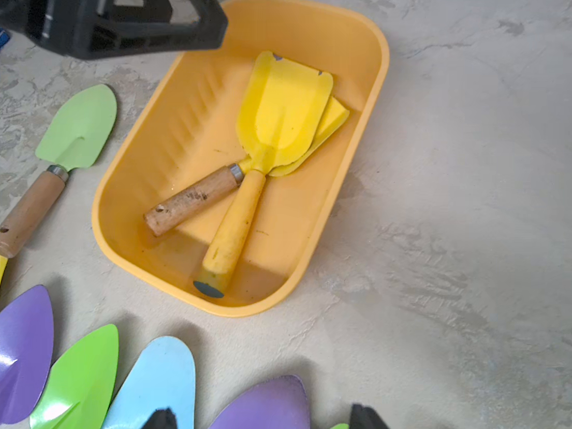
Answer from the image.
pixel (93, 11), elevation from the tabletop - 19.8 cm
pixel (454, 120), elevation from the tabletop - 0.0 cm
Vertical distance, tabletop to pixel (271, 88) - 3.4 cm
